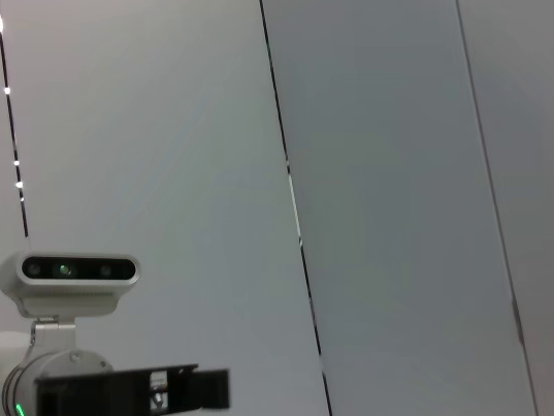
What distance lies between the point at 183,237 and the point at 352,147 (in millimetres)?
285

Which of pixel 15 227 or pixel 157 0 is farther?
pixel 157 0

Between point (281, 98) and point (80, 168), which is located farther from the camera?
point (281, 98)

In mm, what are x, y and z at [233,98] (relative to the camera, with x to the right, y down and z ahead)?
(-69, -174, 998)

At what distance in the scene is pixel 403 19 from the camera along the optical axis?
0.748 meters

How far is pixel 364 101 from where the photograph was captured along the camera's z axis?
0.826m

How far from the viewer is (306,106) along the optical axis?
37.53 inches

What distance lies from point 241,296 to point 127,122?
1.022 feet

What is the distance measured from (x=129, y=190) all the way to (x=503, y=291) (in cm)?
53.3

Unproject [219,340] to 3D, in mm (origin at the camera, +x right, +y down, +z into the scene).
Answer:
(-86, 197, 933)

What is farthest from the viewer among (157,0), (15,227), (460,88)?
(157,0)

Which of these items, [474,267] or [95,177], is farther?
[95,177]

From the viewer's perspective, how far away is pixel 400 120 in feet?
2.517

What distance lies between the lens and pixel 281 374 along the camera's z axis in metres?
0.963

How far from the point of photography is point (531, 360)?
631mm

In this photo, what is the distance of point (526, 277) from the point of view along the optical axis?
0.625 m

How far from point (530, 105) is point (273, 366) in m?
0.554

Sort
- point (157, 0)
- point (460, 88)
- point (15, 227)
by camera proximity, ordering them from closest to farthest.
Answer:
point (460, 88), point (15, 227), point (157, 0)

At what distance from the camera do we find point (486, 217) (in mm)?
663

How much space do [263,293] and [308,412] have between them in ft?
0.647

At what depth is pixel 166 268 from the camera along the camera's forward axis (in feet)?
3.008

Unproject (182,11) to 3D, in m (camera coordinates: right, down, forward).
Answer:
(-0.147, -0.305, 0.984)

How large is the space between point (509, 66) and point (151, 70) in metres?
0.537
